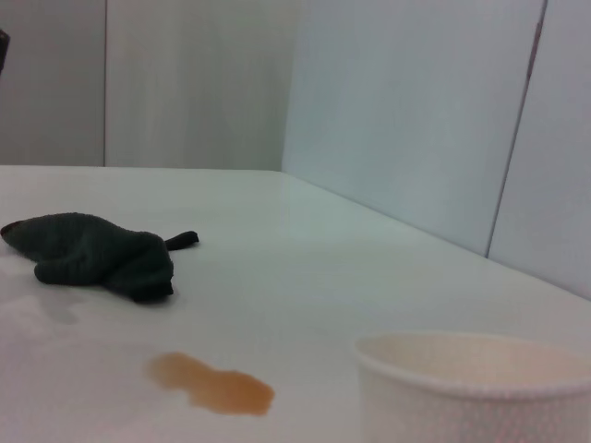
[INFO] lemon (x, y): Lemon not visible
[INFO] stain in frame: Yes
